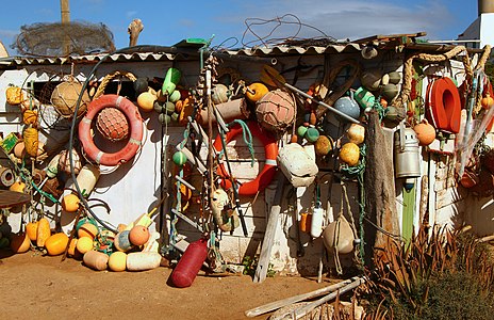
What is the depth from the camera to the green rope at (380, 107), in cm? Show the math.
Edges: (374, 100), (385, 116)
Real size across the view ~ 22.3 cm
Apparent size = sqrt((385 - 374)**2 + (116 - 100)**2) = 19 px
Focal length ~ 560 px
Depth = focal length * real size / apparent size = 560 * 22.3 / 19 = 657.3 cm
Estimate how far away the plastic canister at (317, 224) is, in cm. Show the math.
Edges: (318, 207), (315, 238)
Real size across the view ~ 37.0 cm
Apparent size = sqrt((318 - 315)**2 + (238 - 207)**2) = 31 px
Depth = focal length * real size / apparent size = 560 * 37.0 / 31 = 668.4 cm
